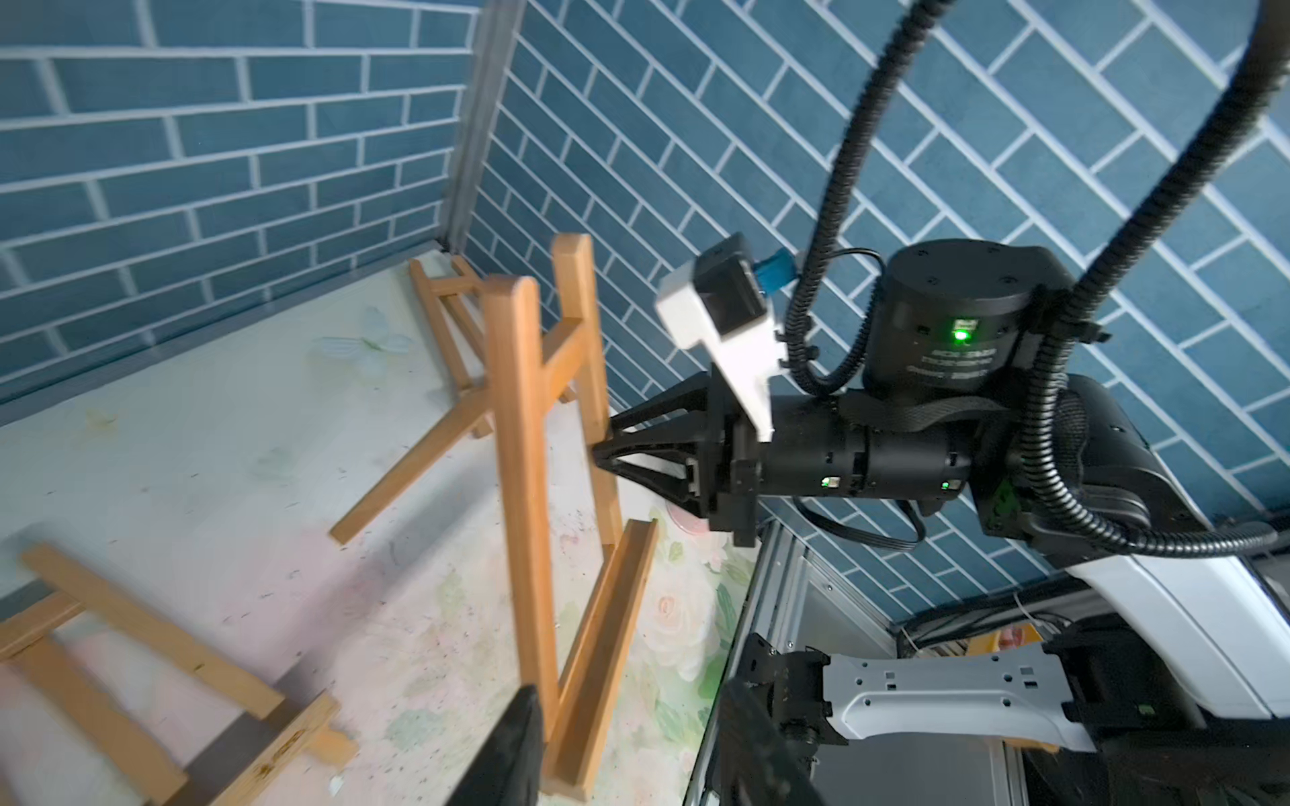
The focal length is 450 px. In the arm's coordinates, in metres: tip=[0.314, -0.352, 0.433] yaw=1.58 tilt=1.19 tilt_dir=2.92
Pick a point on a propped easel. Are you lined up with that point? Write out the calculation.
Propped easel: pixel (230, 681)
Going straight down, the gripper lands at: (394, 778)
Offset right in the image ≈ -0.138 m
Offset up in the image ≈ 0.055 m
Image right, in the arm's axes = (cos(yaw), sin(yaw)) = (cos(1.58), sin(1.58)) = (-0.009, 1.000)
Image up, in the arm's axes = (-sin(yaw), cos(yaw)) = (-1.000, -0.009)
Move = offset right · image right + offset up · image up = -0.138 · (-0.009, 1.000) + 0.055 · (-1.000, -0.009) = (-0.054, -0.138) m
New position = tip + move = (0.314, -0.352) + (-0.054, -0.138) = (0.260, -0.490) m
Distance to move = √((-0.054)² + (-0.138)²) = 0.148 m
Lined up (within 0.02 m)? 0.148 ≥ 0.02, so no
